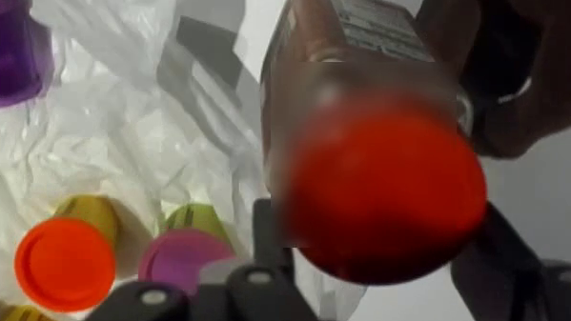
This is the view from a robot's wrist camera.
(1) Distance of the point at [320, 69] from the lens?
[A] 12 centimetres [B] 18 centimetres
Solution: [B]
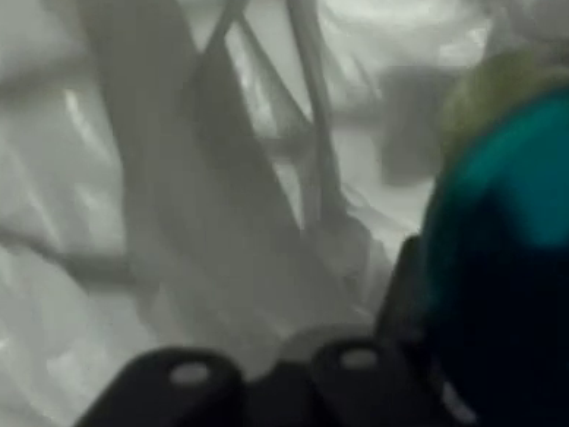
(2) Distance of the point at [101, 334] from the lens?
[A] 30 centimetres [B] 17 centimetres
Solution: [B]
